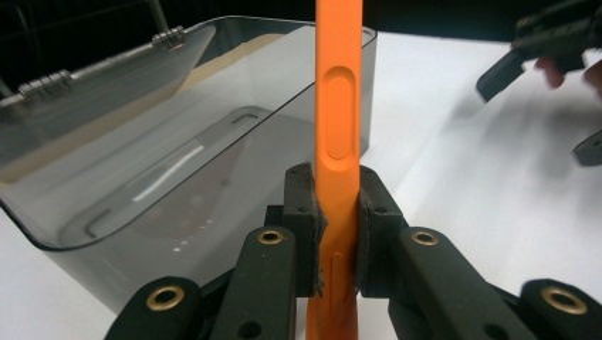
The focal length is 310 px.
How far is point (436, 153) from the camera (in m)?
0.266
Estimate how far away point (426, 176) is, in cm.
24.6
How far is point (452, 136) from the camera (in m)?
0.282
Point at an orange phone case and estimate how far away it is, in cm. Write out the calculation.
Position in the image: (331, 308)
Edges: (315, 169), (357, 170)
Size in the image = √((357 − 315)² + (170 − 169)²) = 42 px
True size ≈ 1.2 cm
Depth = focal length × true size / size in the image = 310 × 1.2 / 42 = 8.9 cm
